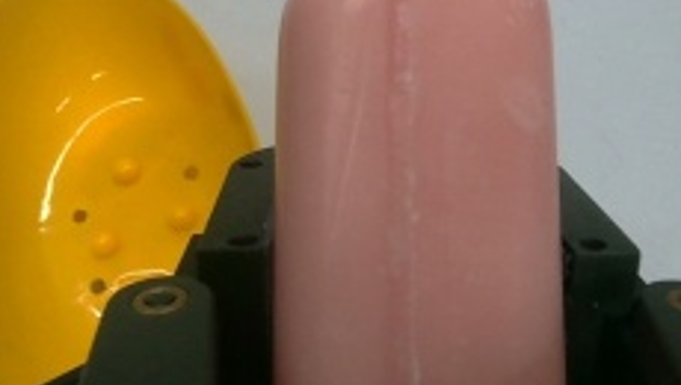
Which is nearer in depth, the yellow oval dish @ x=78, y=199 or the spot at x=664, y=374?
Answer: The spot at x=664, y=374.
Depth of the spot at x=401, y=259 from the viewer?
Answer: 0.068 m.
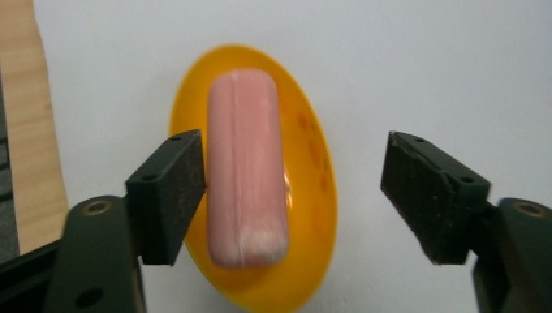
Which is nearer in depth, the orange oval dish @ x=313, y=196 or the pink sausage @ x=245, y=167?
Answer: The pink sausage.
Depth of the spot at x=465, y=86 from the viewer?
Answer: 0.215 m.
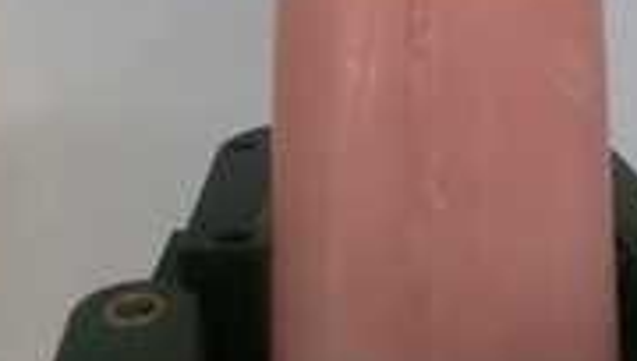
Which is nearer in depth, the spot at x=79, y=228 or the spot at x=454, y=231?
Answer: The spot at x=454, y=231.
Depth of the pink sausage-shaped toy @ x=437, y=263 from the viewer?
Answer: 0.069 m.
